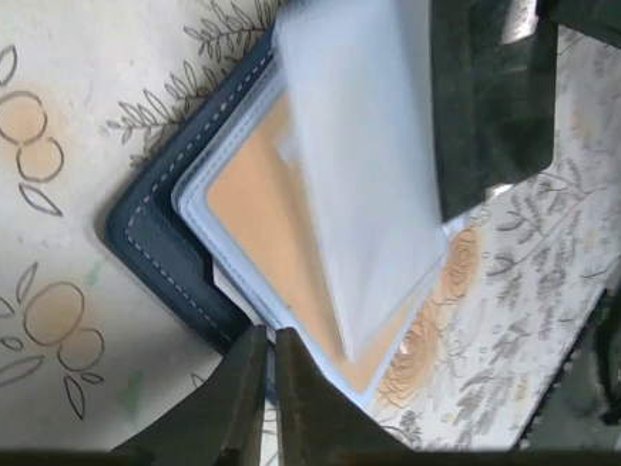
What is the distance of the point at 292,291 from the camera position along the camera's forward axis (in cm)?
15.3

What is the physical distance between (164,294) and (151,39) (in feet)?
0.173

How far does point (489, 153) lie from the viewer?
196 millimetres

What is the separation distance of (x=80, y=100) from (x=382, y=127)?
83 mm

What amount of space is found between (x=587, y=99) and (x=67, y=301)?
0.280 m

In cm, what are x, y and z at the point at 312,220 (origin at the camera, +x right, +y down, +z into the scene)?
(0.0, -0.3, 15.5)

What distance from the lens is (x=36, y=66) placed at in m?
0.108

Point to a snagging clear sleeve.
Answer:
(356,180)

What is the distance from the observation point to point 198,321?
13.6 cm

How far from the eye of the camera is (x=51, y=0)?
0.109 metres

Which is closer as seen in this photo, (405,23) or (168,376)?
(168,376)

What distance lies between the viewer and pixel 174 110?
13.1cm

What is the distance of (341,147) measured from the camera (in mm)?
159

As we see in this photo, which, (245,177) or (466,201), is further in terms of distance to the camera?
(466,201)

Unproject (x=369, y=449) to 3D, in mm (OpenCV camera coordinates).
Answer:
(7, 27, 76)

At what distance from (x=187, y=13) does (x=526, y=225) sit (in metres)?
0.192

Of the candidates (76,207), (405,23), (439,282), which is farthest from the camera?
(439,282)

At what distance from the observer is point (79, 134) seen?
115 mm
